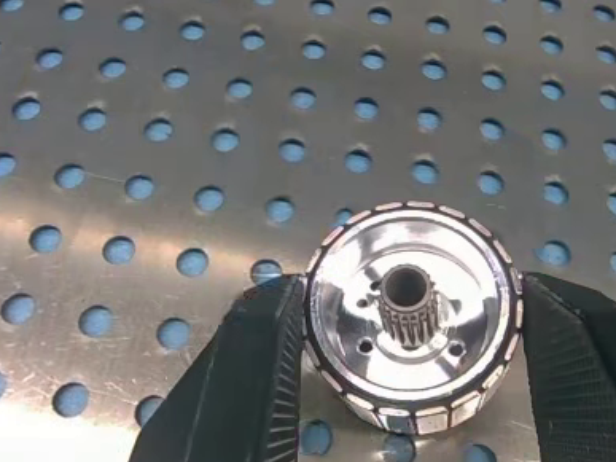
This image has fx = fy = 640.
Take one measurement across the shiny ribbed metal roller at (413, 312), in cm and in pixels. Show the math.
Actual size ≈ 4.3 cm
Edges: (413, 203), (413, 432)
Size in pixels = 432 - 203 = 229 px
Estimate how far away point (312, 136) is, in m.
0.186
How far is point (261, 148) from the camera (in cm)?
18.3
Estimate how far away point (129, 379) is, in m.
0.150
